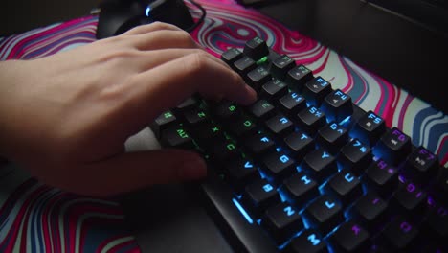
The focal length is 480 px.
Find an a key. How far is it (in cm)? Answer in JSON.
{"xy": [281, 221], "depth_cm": 20.8}
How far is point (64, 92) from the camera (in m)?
0.228
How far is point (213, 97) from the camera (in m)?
0.260
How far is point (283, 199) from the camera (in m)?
0.225
